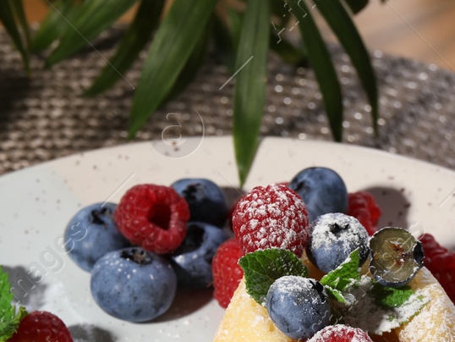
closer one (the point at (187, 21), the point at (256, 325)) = The point at (256, 325).
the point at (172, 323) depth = 44.7cm.
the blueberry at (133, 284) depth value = 43.5cm.
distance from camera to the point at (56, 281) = 45.3cm.
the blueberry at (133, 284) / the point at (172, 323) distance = 1.8cm.
